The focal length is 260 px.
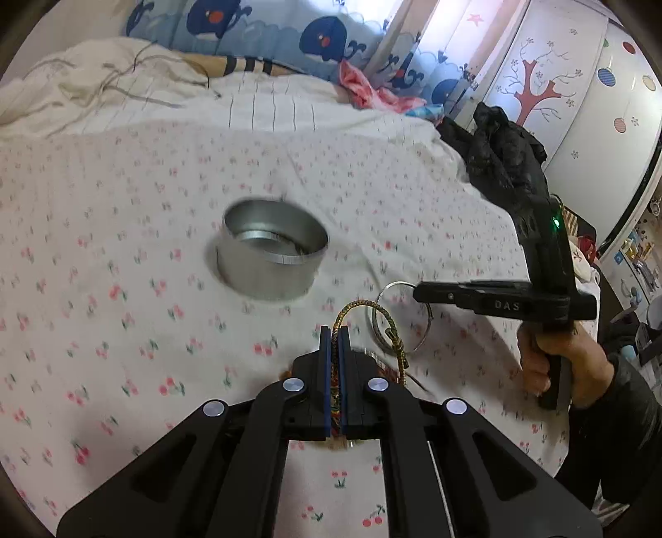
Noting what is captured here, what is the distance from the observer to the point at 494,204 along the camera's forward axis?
723 mm

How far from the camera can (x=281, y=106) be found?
543 mm

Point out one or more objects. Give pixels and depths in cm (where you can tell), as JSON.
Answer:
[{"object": "black garment", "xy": [497, 153], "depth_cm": 73.2}, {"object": "round silver tin", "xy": [271, 248]}, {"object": "gold braided bracelet", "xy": [387, 327]}, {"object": "dark cable", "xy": [134, 67]}]

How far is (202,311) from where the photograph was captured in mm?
177

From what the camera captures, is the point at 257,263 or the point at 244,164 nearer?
the point at 257,263

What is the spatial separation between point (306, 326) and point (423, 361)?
0.377 ft

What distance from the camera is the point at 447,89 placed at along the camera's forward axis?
1.016 metres

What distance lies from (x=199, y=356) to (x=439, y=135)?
3.837 ft

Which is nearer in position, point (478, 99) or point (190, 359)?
point (190, 359)

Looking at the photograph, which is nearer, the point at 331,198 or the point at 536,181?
the point at 331,198

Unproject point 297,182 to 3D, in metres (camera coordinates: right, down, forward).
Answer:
(-0.048, -0.131, 0.365)

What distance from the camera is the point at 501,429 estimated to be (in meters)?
0.172

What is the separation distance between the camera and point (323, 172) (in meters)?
0.423

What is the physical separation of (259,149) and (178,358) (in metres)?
0.364

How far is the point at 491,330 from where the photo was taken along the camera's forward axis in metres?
0.272

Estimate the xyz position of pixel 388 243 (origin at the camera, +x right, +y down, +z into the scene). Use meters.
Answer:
(0.078, -0.035, 0.329)

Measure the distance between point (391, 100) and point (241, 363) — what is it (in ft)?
4.110

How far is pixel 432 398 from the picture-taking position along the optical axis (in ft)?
0.623
